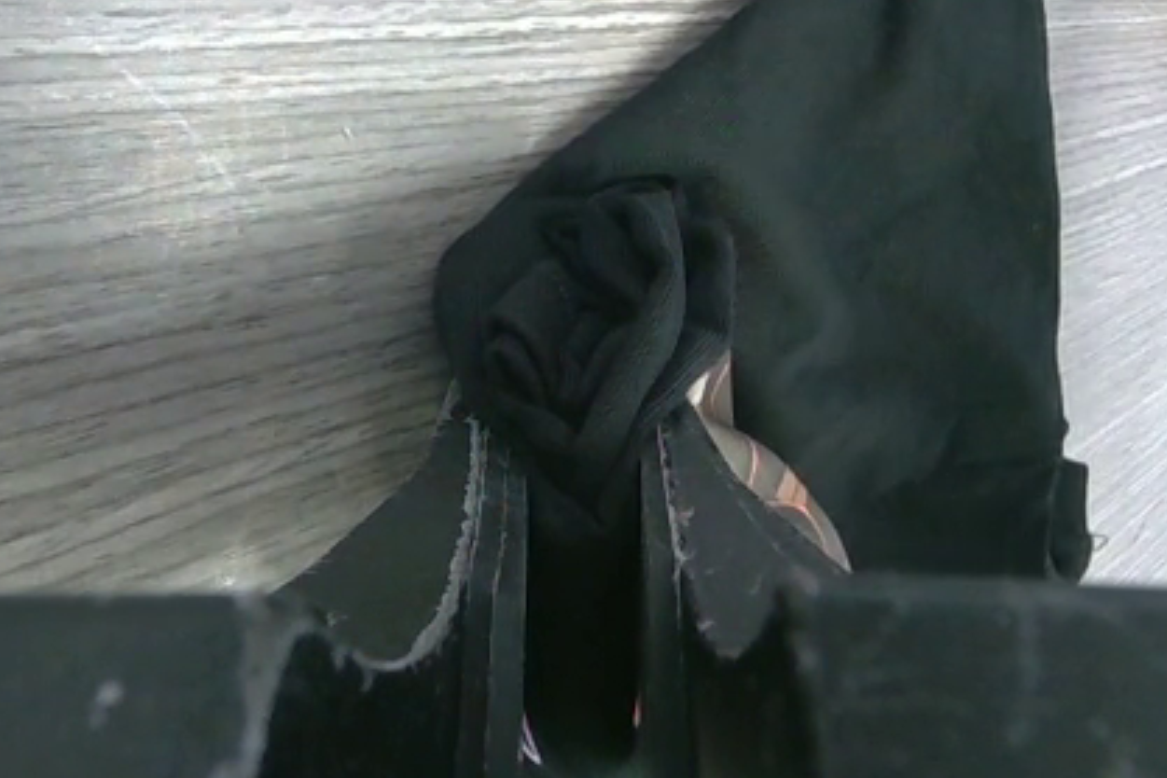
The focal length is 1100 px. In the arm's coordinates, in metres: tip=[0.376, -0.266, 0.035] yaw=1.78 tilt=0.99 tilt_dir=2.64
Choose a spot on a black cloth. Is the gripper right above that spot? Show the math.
Black cloth: at (849, 146)
Going straight down, the gripper lands at: (491, 383)
Gap right in the image ≈ 0.079 m
Gap up in the image ≈ 0.031 m
Image right, in the arm's axes = (cos(yaw), sin(yaw)) = (cos(1.78), sin(1.78)) = (-0.208, 0.978)
Image up, in the arm's axes = (-sin(yaw), cos(yaw)) = (-0.978, -0.208)
Move = gap right · image right + gap up · image up = 0.079 · (-0.208, 0.978) + 0.031 · (-0.978, -0.208) = (-0.047, 0.071) m
Goal = tip + move = (0.376, -0.266) + (-0.047, 0.071) = (0.329, -0.195) m
Length of the move = √((-0.047)² + 0.071²) = 0.085 m
Lined up (within 0.02 m)? 0.085 ≥ 0.02, so no
